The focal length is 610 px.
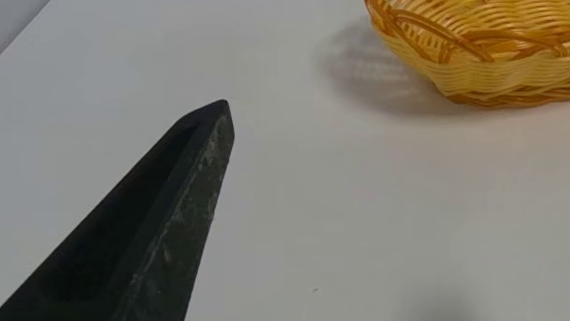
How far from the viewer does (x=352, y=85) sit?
0.313 meters

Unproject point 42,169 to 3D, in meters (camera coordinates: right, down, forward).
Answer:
(-0.109, 0.003, 0.308)

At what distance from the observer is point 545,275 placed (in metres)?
0.209

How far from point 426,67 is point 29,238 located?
18.0 centimetres

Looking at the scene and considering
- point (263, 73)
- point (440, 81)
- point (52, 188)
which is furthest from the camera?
point (263, 73)

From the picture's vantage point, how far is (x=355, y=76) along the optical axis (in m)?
0.319

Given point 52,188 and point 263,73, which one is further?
point 263,73

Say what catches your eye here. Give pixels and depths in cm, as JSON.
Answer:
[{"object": "yellow basket", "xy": [547, 9], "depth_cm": 30.5}]

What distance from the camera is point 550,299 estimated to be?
0.661ft

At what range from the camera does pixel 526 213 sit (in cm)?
23.0

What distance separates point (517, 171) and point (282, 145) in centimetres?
10.7

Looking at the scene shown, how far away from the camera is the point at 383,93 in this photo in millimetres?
303

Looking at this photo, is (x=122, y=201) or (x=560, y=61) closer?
(x=122, y=201)

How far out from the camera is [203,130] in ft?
0.384

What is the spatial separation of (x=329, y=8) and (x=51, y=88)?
0.163 meters

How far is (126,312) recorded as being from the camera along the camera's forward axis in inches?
3.20

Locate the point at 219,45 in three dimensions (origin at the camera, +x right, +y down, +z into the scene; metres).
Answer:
(-0.036, -0.067, 0.366)

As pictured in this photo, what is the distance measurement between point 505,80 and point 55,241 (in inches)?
7.88
